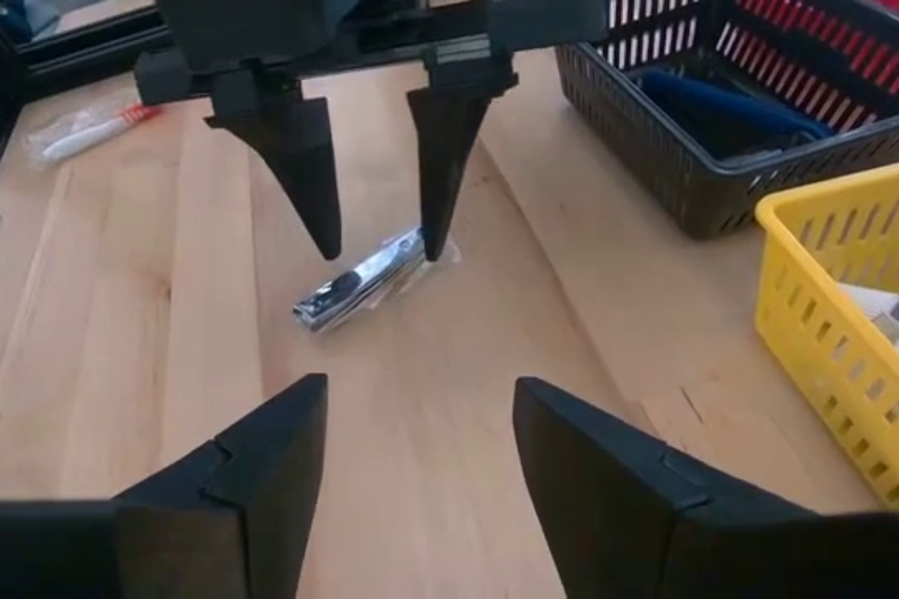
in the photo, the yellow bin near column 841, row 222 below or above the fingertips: above
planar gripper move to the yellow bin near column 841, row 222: 14 cm right, then 2 cm up
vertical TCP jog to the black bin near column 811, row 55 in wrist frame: 8 cm up
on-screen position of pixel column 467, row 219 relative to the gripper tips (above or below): above
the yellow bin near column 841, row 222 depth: 18 cm
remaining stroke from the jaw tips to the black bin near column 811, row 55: 18 cm
